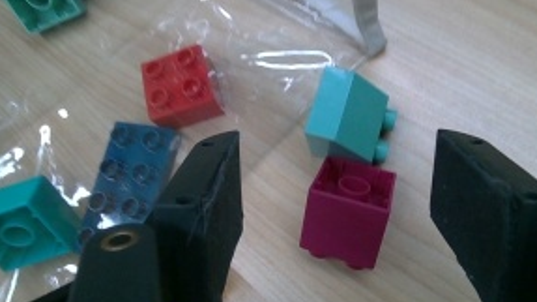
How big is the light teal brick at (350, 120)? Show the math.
True size ≈ 3.3 cm
Edges: (342, 154), (361, 78)
Size in the image = √((361 − 342)² + (154 − 78)²) = 78 px
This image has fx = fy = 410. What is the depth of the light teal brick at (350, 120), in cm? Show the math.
Distance from the camera = focal length × true size / size in the image = 410 × 3.3 / 78 = 17.3 cm
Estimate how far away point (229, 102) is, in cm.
20.5
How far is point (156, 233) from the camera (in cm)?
7.1
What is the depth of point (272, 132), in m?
0.20
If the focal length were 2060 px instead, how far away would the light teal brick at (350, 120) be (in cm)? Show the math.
Distance from the camera = focal length × true size / size in the image = 2060 × 3.3 / 78 = 87.2 cm
